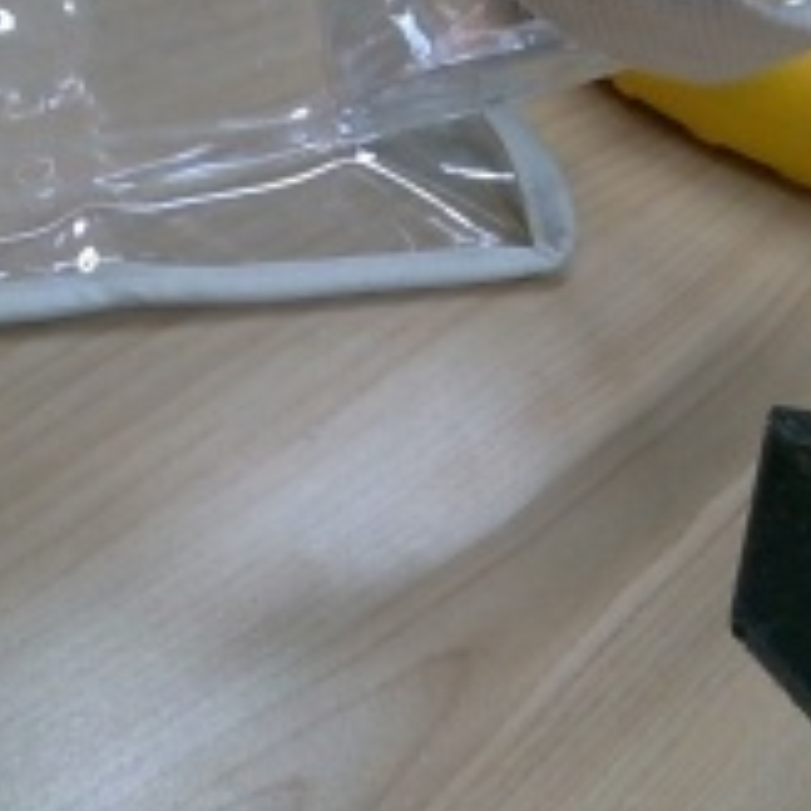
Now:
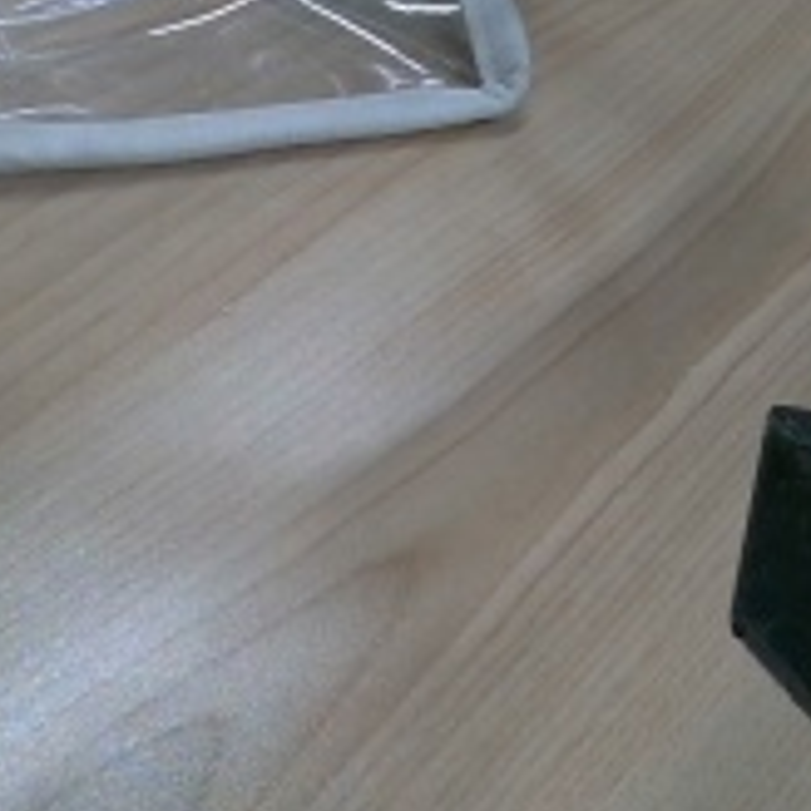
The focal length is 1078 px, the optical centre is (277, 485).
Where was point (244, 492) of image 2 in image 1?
[325, 589]
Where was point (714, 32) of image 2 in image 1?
[736, 204]
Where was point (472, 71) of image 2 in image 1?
[524, 232]
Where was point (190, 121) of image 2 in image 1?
[283, 268]
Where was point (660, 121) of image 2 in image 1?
[687, 281]
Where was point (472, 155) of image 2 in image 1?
[523, 306]
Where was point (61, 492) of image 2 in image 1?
[171, 582]
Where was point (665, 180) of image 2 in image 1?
[690, 334]
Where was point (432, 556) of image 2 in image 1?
[484, 653]
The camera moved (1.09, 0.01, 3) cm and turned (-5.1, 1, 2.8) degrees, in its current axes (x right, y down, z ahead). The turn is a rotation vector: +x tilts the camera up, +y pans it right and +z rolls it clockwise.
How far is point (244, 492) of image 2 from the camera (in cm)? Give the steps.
Match in image 1: (325, 589)
Lens distortion: small
With the camera's turn undone = (325, 589) rotated by (5.1, -1, -2.8) degrees = (309, 491)
Parallax in x = 309 − 244 = 65 px
Pixels from centre = 309 − 277 = 32 px
Depth = (focal length × move right − pixels from centre × move ahead) / parallax = (1078 × 1.09 − 32 × 3) / 65 = (1175.02 − 96) / 65 = 1079.02 / 65 = 16.6 cm
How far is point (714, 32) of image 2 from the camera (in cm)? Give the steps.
Match in image 1: (736, 204)
Lens distortion: small
With the camera's turn undone = (736, 204) rotated by (5.1, -1, -2.8) degrees = (710, 79)
Parallax in y = 79 − 32 = 47 px
Pixels from centre = 79 − 485 = -406 px
Depth = (focal length × move down − pixels from centre × move ahead) / parallax = (1078 × 0.01 − (-406) × 3) / 47 = (10.78 − (-1218)) / 47 = 1228.78 / 47 = 26.1 cm
